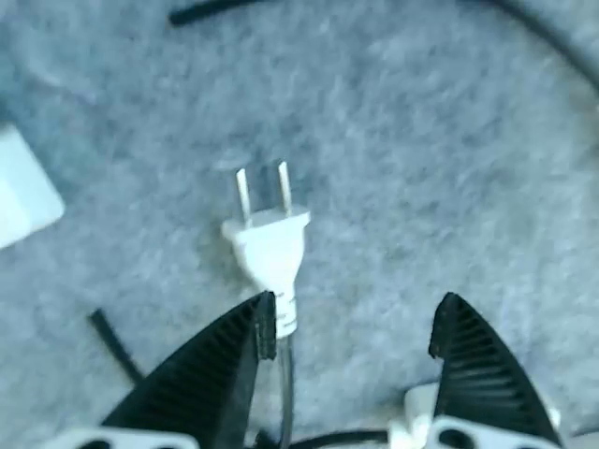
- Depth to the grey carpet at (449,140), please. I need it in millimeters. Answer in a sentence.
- The estimated depth of the grey carpet at (449,140) from the camera is 130 mm.
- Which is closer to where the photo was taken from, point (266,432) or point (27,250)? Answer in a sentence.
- Looking at point (266,432) and point (27,250), what sits nearer the lens is point (27,250).
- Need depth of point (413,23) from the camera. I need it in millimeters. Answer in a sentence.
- The depth of point (413,23) is 118 mm.
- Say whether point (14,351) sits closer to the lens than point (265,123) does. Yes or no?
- No.
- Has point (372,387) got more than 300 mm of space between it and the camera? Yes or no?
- No.
